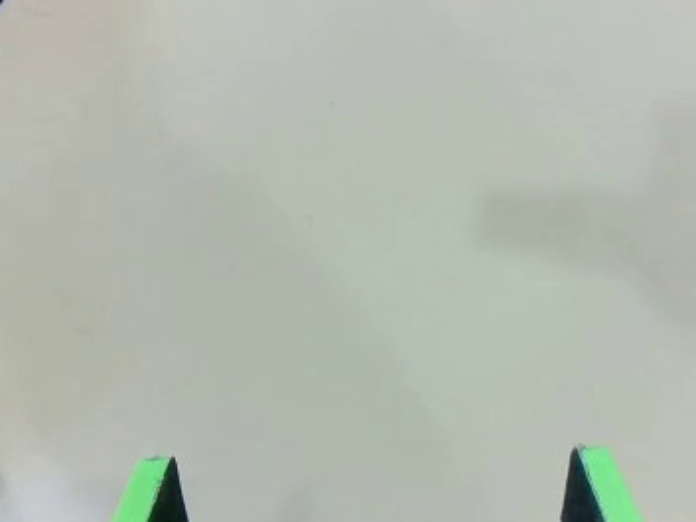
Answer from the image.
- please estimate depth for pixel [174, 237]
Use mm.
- The depth is 402 mm.
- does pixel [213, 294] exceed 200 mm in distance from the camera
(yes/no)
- Yes.
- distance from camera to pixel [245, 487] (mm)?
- Around 411 mm.
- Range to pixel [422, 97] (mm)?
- Approximately 336 mm.
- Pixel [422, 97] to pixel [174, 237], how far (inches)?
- They're about 6.5 in apart.
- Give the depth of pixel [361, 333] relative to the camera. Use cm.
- 36.7 cm.
